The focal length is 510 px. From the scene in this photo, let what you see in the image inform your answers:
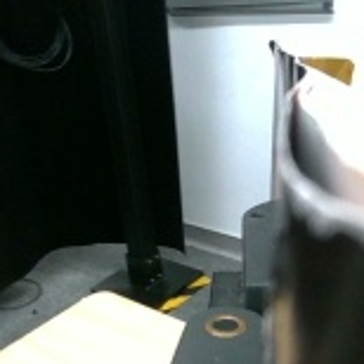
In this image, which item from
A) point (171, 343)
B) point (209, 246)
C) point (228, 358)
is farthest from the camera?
point (209, 246)

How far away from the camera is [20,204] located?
1734mm

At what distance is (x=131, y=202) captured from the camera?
5.828 ft

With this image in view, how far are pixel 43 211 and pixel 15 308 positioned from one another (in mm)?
364

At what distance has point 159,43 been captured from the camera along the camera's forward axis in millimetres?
1571

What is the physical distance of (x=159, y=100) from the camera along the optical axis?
164.4 cm

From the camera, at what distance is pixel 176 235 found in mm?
1816

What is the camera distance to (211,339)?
73mm

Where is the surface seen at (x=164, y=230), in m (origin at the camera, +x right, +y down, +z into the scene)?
(-0.056, 0.174, 1.837)

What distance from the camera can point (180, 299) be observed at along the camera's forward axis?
5.914ft

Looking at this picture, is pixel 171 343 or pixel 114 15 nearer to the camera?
pixel 171 343

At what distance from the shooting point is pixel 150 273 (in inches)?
73.64

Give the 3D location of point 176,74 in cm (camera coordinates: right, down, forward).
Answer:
(-1.3, -38.6, 190.1)

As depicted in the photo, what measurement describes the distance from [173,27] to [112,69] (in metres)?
0.345

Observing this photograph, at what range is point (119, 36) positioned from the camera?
1607 millimetres

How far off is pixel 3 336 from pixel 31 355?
1143 mm

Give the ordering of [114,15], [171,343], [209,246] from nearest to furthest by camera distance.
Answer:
[171,343], [114,15], [209,246]

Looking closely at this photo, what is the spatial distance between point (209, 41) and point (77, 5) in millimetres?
429

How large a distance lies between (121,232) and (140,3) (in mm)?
787

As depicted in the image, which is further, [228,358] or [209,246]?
[209,246]

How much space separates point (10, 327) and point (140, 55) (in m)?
0.980

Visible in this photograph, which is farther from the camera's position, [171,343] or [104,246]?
[104,246]

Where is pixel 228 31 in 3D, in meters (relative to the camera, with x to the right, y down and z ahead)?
(0.157, -0.488, 1.697)
